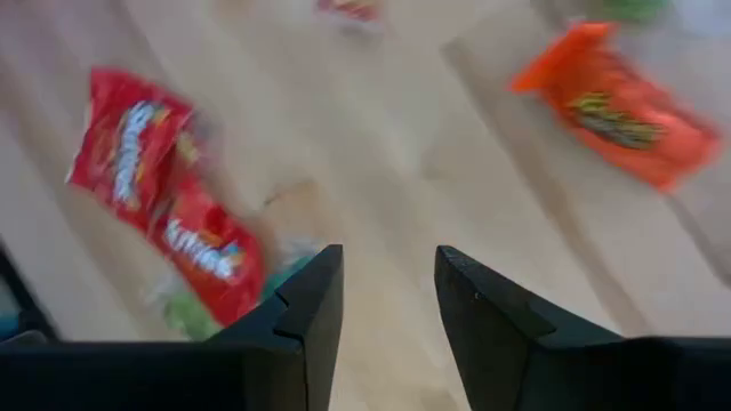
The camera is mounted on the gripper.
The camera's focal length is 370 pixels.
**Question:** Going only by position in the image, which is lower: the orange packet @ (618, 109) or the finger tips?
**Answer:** The finger tips

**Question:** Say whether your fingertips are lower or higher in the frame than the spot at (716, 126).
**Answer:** Lower

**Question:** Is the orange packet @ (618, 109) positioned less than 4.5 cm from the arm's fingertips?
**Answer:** No

